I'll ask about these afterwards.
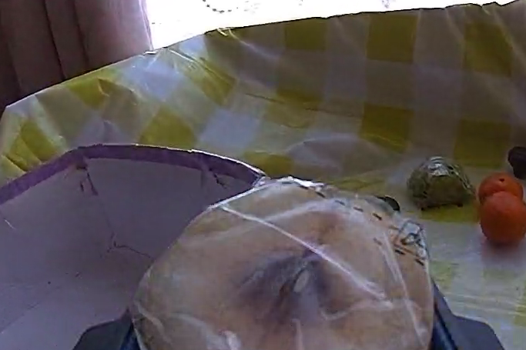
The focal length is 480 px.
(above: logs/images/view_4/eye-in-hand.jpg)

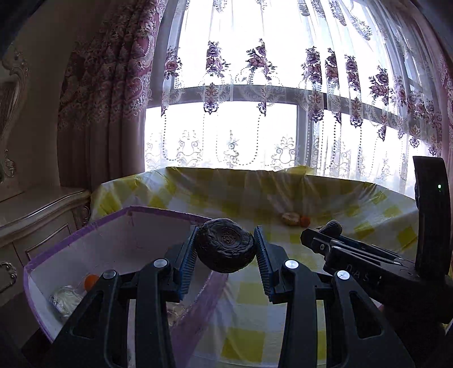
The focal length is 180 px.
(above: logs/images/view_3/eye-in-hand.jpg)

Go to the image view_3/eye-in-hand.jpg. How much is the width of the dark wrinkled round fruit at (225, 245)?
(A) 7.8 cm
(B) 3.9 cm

B

